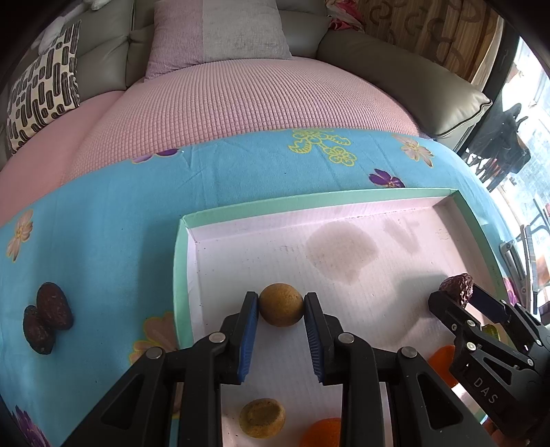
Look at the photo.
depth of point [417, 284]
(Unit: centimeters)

approx. 14.7cm

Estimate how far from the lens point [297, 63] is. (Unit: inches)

approx. 15.8in

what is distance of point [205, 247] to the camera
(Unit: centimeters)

approx. 14.4cm

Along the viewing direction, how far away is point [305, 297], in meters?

approx. 0.111m

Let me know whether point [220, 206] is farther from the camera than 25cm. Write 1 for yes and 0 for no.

0

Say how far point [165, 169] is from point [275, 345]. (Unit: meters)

approx. 0.186m

